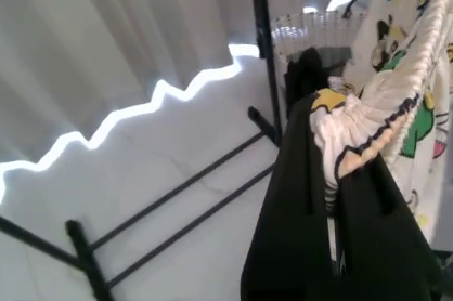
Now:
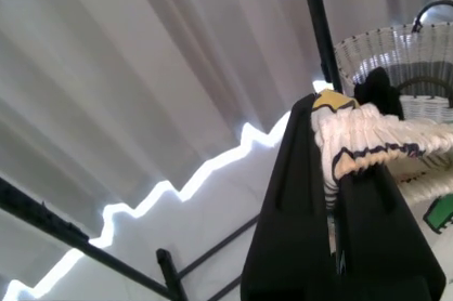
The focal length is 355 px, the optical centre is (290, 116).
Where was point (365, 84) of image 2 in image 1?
[299, 64]
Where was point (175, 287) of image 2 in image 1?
[87, 259]
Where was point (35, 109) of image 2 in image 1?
out of view
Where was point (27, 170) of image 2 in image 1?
out of view
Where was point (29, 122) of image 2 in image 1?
out of view
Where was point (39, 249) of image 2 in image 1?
out of view
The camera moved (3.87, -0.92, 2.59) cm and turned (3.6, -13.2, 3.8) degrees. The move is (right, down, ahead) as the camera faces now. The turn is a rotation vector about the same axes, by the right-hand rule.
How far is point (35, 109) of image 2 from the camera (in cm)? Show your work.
Same point in image 1: out of view, so can't triangulate
Depth ≈ 96.6 cm
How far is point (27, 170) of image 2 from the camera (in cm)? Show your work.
Same point in image 1: out of view, so can't triangulate
Depth ≈ 104.1 cm
